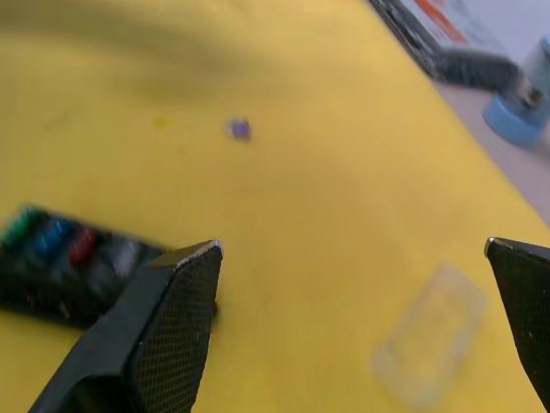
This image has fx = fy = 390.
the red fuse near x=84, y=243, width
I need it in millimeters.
11 mm.

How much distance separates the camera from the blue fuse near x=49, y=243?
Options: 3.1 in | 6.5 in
6.5 in

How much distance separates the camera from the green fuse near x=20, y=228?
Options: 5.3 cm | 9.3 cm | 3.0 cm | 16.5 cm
16.5 cm

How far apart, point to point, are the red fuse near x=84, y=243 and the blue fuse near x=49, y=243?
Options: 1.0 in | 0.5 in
0.5 in

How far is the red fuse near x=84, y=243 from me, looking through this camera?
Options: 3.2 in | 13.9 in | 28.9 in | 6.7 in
6.7 in

